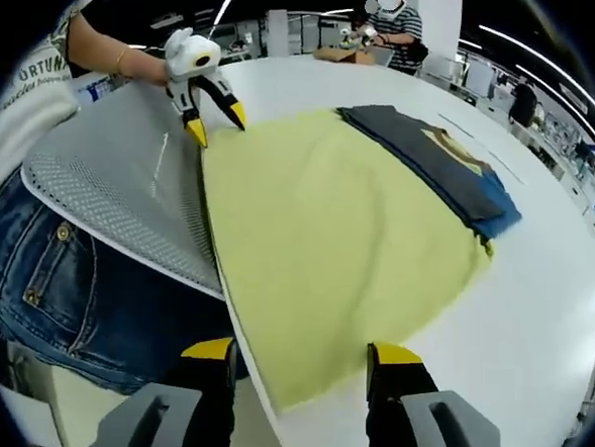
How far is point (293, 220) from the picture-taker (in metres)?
0.186

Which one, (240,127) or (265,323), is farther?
(240,127)

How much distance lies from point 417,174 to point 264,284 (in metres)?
0.227

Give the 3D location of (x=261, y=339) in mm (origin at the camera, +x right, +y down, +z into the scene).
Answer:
(-24, 77, 126)

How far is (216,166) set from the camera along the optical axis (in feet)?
0.845

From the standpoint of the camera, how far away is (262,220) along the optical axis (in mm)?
190

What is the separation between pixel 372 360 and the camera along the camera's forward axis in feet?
0.280

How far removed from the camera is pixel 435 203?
0.204 meters

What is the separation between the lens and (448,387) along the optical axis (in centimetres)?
8.9

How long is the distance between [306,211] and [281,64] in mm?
1105

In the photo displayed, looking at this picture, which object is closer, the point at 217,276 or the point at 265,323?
the point at 265,323

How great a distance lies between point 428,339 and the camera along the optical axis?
0.382 feet

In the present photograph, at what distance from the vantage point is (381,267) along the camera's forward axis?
0.499 ft

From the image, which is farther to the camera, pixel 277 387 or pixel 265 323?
pixel 265 323

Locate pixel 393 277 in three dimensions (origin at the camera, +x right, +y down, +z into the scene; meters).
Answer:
(0.072, 0.039, 0.146)

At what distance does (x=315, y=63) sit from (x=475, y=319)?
1.224 m

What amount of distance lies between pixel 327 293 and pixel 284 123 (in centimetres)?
28.6

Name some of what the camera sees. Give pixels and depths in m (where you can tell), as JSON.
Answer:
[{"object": "table", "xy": [541, 315]}, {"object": "garment", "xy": [330, 204], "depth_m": 0.195}]
